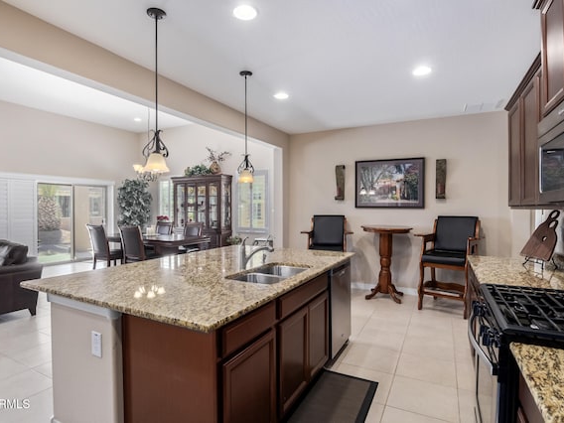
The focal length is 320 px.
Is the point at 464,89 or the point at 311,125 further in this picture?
the point at 311,125

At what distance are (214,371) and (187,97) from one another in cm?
289

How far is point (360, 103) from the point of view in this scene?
4.01 metres

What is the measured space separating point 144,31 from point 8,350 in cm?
299

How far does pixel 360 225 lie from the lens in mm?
5149

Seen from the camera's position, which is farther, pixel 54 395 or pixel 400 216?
pixel 400 216

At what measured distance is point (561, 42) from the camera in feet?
4.51

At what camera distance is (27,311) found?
3975mm

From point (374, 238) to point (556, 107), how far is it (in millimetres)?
3771

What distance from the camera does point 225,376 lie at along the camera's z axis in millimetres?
1363

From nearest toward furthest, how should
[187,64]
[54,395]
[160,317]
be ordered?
[160,317], [54,395], [187,64]

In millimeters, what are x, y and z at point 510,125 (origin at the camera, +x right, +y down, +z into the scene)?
(2091, -786, 2998)

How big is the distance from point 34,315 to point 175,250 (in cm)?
192

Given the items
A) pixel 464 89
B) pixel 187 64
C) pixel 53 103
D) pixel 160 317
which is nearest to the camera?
pixel 160 317

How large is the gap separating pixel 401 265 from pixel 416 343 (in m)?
1.87

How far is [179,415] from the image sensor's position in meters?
1.42

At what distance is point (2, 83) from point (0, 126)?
1.21 meters

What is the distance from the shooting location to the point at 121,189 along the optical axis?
7400 millimetres

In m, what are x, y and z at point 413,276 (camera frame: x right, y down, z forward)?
(1.93, 0.95, 4.80)

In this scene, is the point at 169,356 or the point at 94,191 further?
the point at 94,191

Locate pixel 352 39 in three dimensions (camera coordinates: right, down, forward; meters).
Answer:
(0.54, -1.31, 2.47)

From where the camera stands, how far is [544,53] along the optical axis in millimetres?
1609

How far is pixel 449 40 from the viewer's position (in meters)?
2.50
